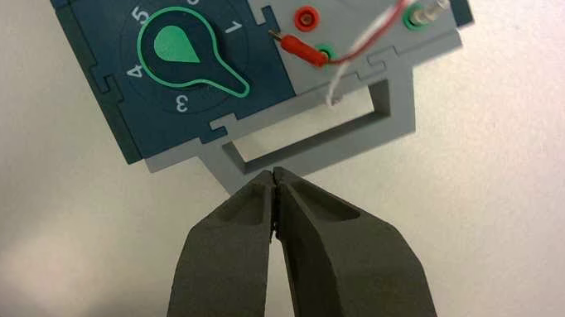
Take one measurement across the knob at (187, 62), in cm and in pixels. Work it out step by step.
Actual size ≈ 3.7 cm
Edges: (158, 82), (217, 43)
Size in pixels = √((217 - 158)² + (82 - 43)²) = 71 px
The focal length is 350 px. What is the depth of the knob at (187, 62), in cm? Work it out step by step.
Distance from the camera = focal length · actual size / size in pixels = 350 · 3.7 / 71 = 18.2 cm
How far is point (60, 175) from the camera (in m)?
0.30
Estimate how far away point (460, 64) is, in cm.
28.4
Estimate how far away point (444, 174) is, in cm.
29.9
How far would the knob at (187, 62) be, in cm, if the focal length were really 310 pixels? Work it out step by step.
Distance from the camera = focal length · actual size / size in pixels = 310 · 3.7 / 71 = 16.2 cm
